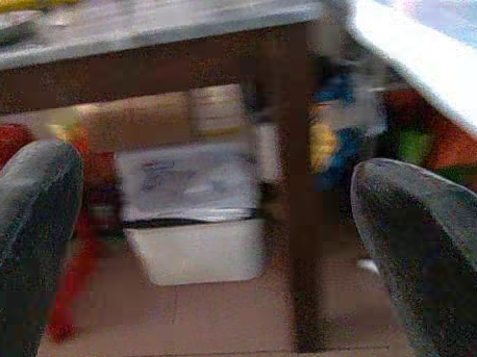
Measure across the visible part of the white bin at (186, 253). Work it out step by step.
Real size ≈ 29.6 cm
Endpoints: (140, 257), (262, 248)
Size in pixels = √((262 - 140)² + (257 - 248)²) = 122 px
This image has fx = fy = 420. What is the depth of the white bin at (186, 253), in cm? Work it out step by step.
Depth = focal length · real size / size in pixels = 420 · 29.6 / 122 = 101.9 cm
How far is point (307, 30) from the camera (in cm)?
53.0
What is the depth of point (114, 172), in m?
1.20
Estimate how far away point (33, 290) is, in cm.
7.1
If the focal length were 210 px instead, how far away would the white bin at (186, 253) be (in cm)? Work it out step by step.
Depth = focal length · real size / size in pixels = 210 · 29.6 / 122 = 51.0 cm
